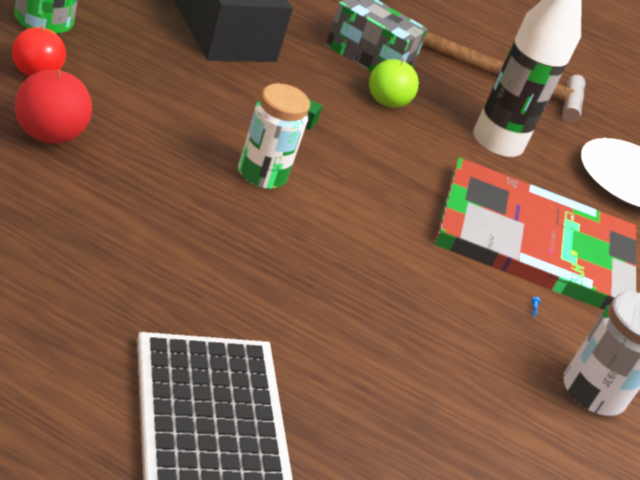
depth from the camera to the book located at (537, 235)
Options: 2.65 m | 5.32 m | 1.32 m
1.32 m
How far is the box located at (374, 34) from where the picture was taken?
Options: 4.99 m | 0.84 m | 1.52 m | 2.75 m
1.52 m
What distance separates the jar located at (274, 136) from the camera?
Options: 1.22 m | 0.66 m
1.22 m
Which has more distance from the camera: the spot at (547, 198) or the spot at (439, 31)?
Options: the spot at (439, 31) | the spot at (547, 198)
the spot at (439, 31)
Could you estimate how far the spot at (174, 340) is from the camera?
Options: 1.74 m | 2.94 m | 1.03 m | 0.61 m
1.03 m
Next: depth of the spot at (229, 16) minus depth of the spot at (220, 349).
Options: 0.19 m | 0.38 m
0.38 m
